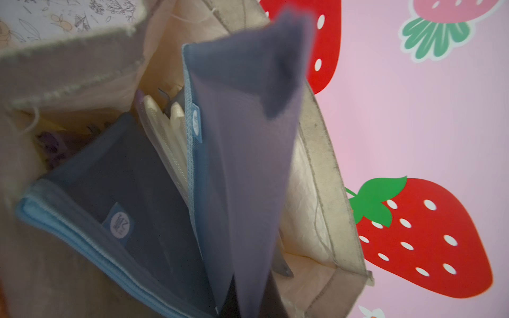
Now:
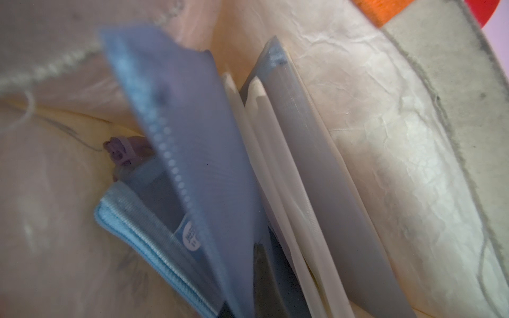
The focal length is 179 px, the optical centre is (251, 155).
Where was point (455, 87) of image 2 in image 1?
[305, 118]
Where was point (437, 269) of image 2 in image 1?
[299, 223]
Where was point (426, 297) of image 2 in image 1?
[295, 243]
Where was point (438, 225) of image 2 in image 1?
[299, 197]
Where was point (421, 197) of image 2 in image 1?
[292, 181]
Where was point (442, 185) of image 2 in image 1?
[301, 174]
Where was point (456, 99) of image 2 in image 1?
[306, 125]
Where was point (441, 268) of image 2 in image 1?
[300, 222]
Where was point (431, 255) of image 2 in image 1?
[296, 216]
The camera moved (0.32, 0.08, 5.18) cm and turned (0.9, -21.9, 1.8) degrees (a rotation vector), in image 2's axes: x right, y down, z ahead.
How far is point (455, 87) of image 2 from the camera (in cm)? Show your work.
Same point in image 1: (305, 118)
Lens distortion: small
Without the rotation = (305, 118) rotated by (-0.9, 21.9, -1.8) degrees = (392, 110)
Parallax in x = 392 − 455 = -63 px
Pixels from centre = 392 − 251 = 141 px
Depth = (focal length × move right − pixels from centre × move ahead) ÷ parallax = (179 × 0.32 − 141 × 5.18) ÷ (-63) = (57.28 − 730.38) ÷ (-63) = -673.1 ÷ (-63) = 10.7 cm
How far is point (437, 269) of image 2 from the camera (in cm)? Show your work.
Same point in image 1: (299, 223)
Lens distortion: small, but non-square pixels can throw off triangulation
Estimated depth ≈ 13.3 cm
